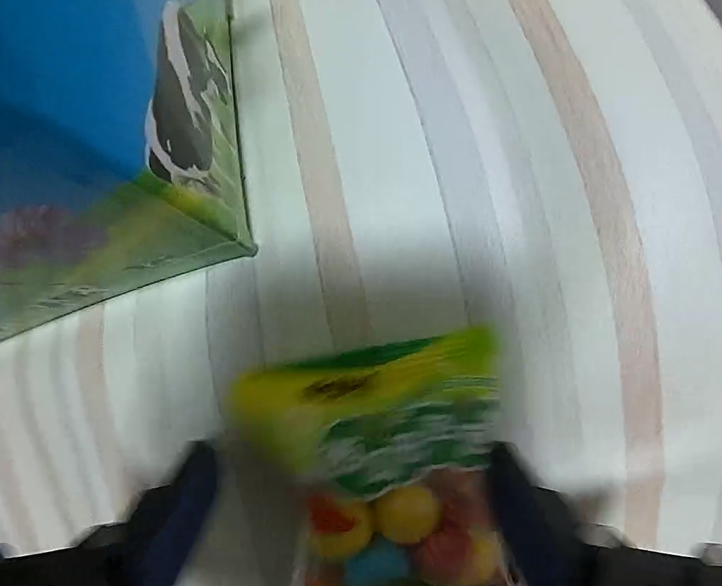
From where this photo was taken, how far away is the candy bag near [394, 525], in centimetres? ~9.3 centimetres
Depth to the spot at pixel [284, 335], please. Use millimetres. ~129 millimetres
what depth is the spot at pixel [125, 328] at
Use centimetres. ~13.8 centimetres
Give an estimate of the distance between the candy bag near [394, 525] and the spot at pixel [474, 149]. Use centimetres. ~10.7 centimetres
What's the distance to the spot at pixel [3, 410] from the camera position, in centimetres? ~14.7 centimetres
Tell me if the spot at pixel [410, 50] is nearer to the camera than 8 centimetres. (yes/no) no
